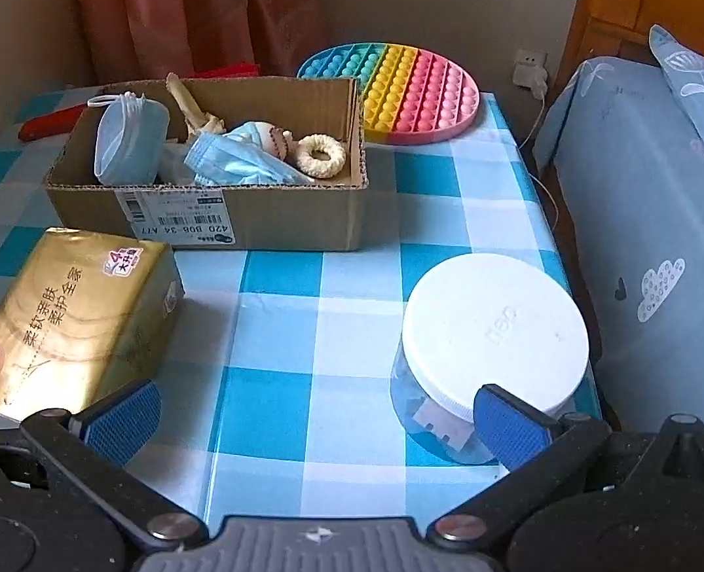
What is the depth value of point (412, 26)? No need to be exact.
The camera is 1051 millimeters from point (412, 26).

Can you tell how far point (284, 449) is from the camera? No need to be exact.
It's about 256 millimeters away.

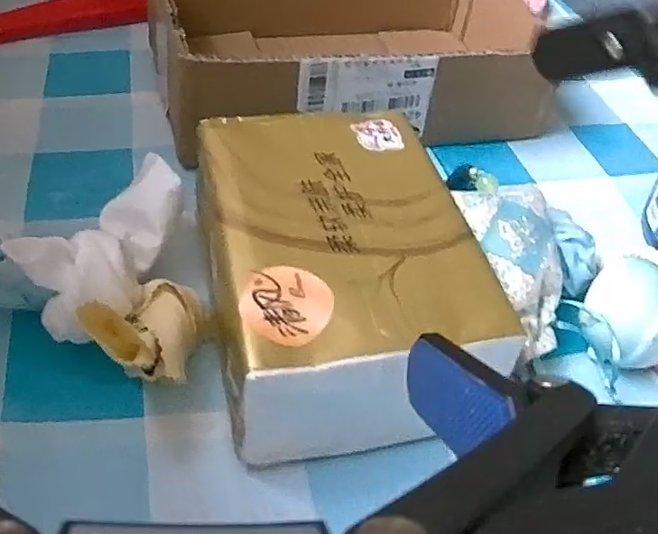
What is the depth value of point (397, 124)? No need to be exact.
The camera is 283 millimeters from point (397, 124).

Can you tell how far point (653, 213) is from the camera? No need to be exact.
It's about 335 millimeters away.

